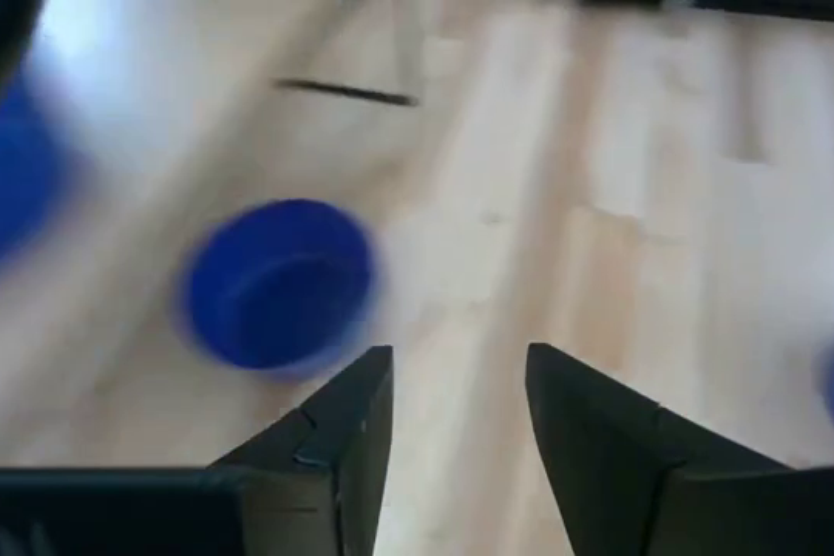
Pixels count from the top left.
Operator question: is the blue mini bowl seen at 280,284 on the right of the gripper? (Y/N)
N

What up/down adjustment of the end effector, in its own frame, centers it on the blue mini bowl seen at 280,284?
down: 0.065 m

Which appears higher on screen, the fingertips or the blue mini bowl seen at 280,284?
the blue mini bowl seen at 280,284

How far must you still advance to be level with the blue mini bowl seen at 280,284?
0.231 m

